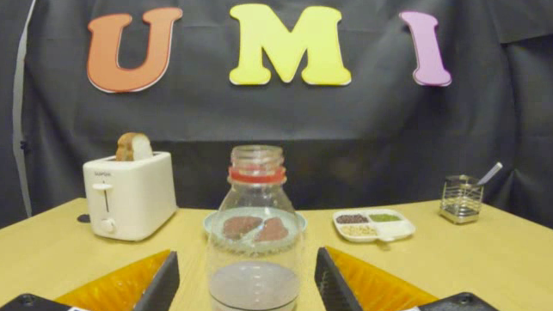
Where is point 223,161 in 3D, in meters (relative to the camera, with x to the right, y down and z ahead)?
(-0.138, 0.017, 0.726)

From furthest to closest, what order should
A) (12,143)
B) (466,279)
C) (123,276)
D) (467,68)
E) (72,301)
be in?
(467,68)
(12,143)
(466,279)
(123,276)
(72,301)

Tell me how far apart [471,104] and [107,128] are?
1.196m

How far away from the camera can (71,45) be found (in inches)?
26.03

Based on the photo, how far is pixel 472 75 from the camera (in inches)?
32.02

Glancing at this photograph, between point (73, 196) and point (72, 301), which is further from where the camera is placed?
point (73, 196)

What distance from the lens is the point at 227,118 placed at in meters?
0.727

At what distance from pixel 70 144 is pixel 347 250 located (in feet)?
2.621

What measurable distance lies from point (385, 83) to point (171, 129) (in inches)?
24.84

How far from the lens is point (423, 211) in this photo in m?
0.625

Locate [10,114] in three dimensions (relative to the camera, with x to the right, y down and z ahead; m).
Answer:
(-0.846, -0.145, 0.591)

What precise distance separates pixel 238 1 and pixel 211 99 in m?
0.374

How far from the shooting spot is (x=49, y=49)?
0.636 metres

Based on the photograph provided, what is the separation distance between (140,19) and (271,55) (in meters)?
0.433

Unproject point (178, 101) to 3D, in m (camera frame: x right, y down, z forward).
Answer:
(-0.262, -0.166, 0.713)

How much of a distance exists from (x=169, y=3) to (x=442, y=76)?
3.032ft

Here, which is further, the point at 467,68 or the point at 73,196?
the point at 467,68

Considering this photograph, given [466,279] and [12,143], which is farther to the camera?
[12,143]

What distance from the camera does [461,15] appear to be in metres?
0.797

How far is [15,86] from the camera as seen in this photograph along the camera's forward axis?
602mm

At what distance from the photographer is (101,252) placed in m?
0.380

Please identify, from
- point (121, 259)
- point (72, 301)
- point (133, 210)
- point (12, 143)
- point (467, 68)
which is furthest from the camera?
point (467, 68)

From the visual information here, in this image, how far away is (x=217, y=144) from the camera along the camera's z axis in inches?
28.41
